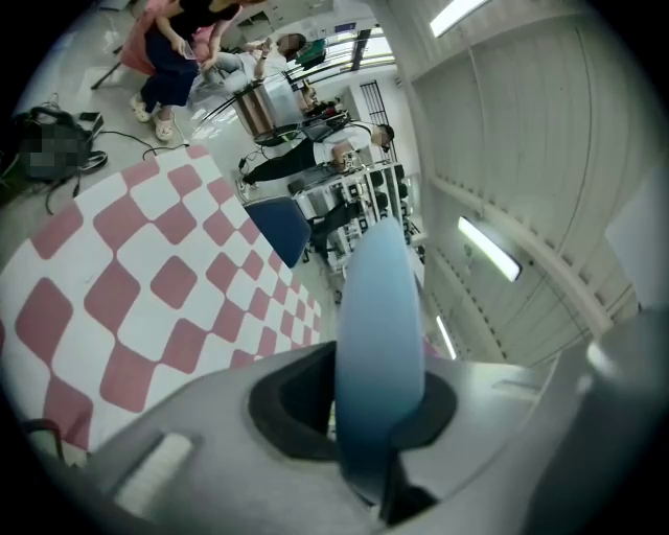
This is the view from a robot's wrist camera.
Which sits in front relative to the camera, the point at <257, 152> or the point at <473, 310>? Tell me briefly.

The point at <257, 152>, I think.

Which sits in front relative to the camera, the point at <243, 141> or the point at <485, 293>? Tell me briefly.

The point at <243, 141>, I think.

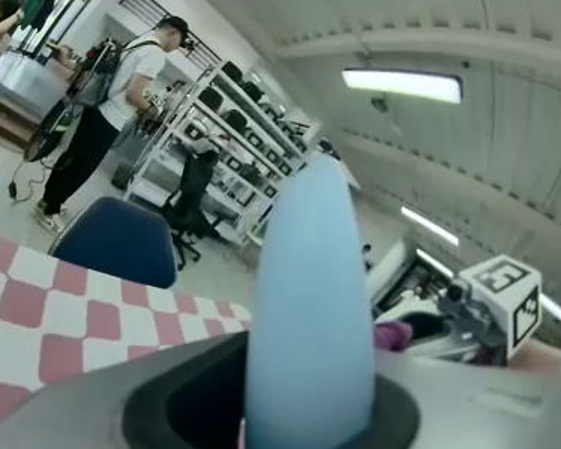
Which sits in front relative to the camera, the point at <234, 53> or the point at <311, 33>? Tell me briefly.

The point at <311, 33>, I think.

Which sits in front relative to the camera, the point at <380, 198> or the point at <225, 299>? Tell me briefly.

The point at <225, 299>, I think.

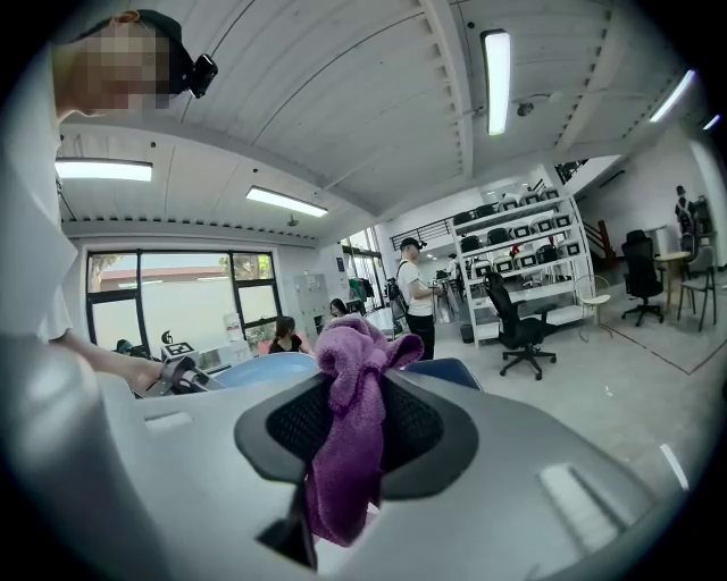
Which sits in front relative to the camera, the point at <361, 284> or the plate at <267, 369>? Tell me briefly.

The plate at <267, 369>, I think.

